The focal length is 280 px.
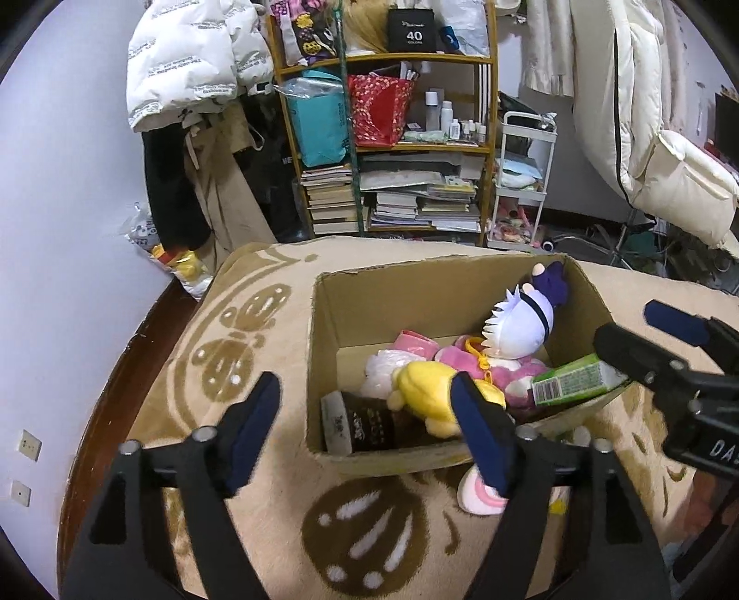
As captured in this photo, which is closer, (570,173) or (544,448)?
(544,448)

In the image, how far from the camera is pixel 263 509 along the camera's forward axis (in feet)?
0.638

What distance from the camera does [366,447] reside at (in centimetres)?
16.8

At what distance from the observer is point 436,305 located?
26.3 centimetres

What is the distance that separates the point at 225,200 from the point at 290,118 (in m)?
0.362

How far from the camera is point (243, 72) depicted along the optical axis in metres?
0.553

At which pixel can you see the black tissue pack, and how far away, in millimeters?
[365, 427], 176 millimeters

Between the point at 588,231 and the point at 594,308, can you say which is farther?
the point at 588,231

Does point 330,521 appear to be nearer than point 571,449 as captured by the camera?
No

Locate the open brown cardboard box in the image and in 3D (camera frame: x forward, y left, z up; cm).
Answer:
[370, 296], at (24.8, -0.4, 0.4)

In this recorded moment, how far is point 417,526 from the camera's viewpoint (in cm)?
18.2

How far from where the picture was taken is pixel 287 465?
226 millimetres

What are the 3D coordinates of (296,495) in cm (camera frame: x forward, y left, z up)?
(20.5, 6.1, -17.3)

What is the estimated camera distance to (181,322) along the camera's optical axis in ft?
3.378

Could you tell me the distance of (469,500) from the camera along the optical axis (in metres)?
0.158

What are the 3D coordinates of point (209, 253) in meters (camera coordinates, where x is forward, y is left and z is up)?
(0.930, 0.573, 0.177)

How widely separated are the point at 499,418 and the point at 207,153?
0.985 meters

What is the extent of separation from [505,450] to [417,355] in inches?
7.70

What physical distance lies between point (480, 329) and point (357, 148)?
77.8 cm
